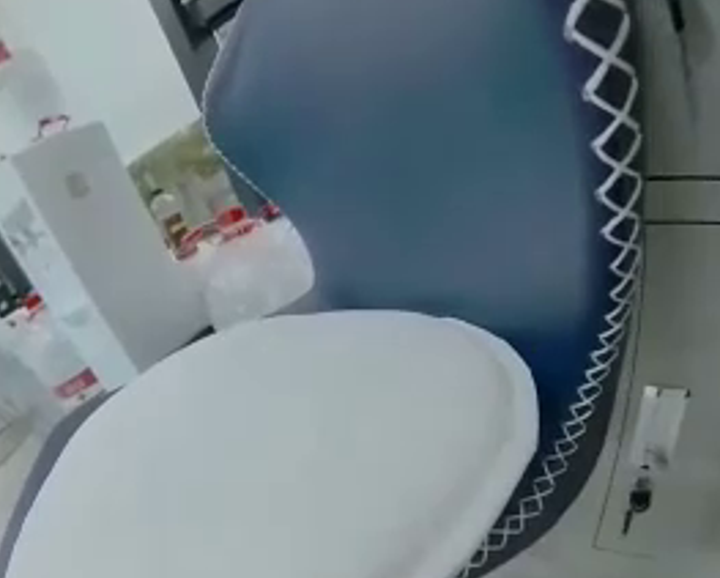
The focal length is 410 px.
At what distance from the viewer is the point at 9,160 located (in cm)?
73.1

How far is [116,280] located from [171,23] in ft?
2.56

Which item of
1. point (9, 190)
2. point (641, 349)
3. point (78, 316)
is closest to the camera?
point (641, 349)

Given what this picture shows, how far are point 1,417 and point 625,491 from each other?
8.876 ft

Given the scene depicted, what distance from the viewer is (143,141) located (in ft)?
4.95

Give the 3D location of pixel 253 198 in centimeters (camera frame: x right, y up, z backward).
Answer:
(-32.7, 29.4, -130.5)

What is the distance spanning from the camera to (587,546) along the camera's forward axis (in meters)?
0.47

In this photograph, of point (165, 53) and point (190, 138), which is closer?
point (165, 53)

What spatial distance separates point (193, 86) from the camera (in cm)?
116.6

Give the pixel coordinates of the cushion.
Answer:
(272, 464)

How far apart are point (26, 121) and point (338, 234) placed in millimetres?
976

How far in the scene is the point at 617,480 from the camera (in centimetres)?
41.8

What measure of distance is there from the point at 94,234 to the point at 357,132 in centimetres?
86.3

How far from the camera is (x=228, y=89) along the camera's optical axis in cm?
39.2

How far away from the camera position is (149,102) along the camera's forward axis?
1.40 metres

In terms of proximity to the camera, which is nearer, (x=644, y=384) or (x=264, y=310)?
(x=644, y=384)

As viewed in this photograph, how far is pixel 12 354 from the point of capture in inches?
107.71

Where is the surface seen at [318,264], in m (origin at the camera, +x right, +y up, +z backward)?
(-0.041, 0.026, -0.427)
